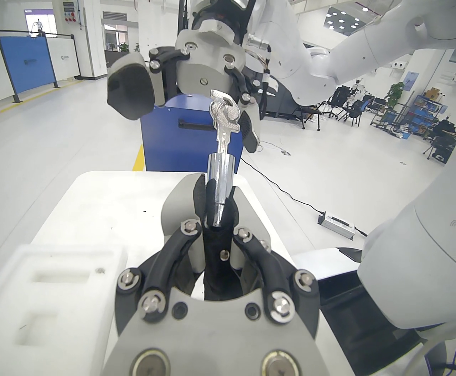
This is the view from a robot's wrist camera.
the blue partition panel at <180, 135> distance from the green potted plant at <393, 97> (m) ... 7.206
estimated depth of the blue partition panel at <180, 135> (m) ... 0.650
